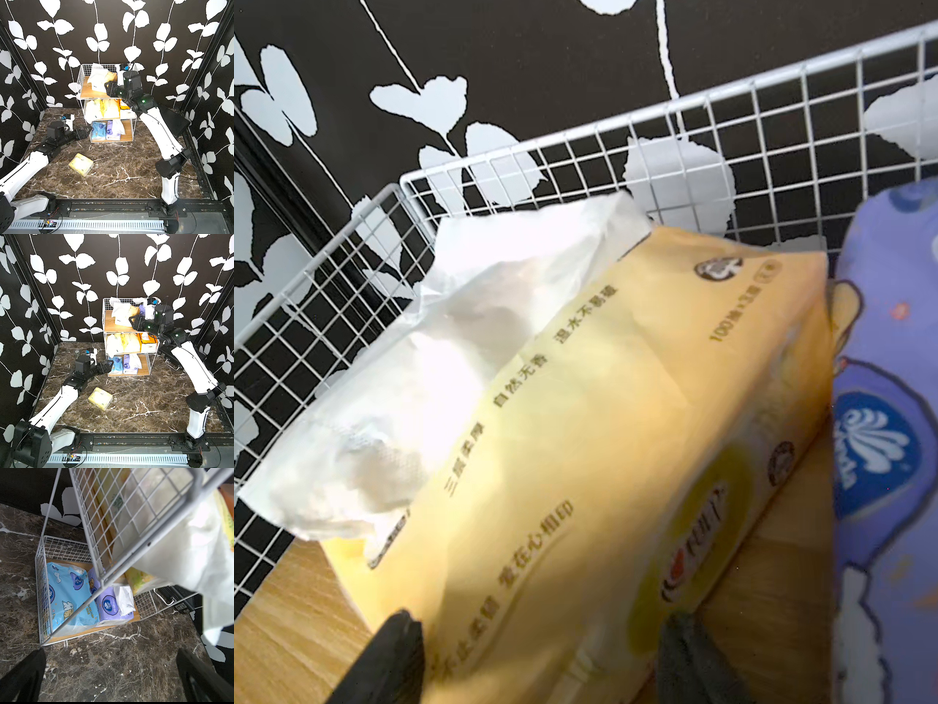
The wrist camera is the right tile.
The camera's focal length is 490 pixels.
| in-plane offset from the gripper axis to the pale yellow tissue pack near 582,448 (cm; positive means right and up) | +0.9, +2.6 |
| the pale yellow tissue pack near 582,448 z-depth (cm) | 10.1 |
